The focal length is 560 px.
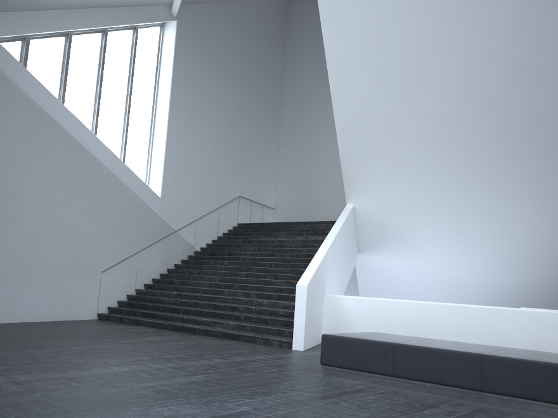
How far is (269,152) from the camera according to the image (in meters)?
25.1

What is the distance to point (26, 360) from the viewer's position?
7564 millimetres

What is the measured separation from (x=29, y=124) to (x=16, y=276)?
11.4 ft

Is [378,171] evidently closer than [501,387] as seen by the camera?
No

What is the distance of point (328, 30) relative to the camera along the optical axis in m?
12.5

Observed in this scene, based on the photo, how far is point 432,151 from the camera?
13066mm

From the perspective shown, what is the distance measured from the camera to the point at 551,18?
9.27 m

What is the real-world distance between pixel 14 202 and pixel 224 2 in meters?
12.2

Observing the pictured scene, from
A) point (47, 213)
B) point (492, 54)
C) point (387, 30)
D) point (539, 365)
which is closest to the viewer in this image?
point (539, 365)

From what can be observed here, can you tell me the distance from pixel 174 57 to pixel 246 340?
10.5 m

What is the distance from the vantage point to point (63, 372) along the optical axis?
22.4 feet

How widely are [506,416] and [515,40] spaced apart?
683 cm

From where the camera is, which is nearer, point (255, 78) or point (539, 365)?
point (539, 365)

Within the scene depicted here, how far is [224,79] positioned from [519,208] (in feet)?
41.0

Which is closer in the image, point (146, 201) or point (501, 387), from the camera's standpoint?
point (501, 387)

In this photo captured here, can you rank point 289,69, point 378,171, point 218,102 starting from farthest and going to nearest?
1. point 289,69
2. point 218,102
3. point 378,171

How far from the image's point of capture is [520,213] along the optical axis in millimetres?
12685

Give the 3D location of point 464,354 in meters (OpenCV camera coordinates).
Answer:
(2.23, 1.76, 6.70)

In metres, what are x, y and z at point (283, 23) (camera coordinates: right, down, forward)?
(0.20, -8.69, 26.40)

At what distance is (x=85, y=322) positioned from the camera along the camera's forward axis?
1407 cm

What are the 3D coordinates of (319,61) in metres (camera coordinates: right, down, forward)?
(1.80, -6.57, 25.16)

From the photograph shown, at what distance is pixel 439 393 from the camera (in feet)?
22.5

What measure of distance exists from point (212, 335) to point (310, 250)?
5.28 m
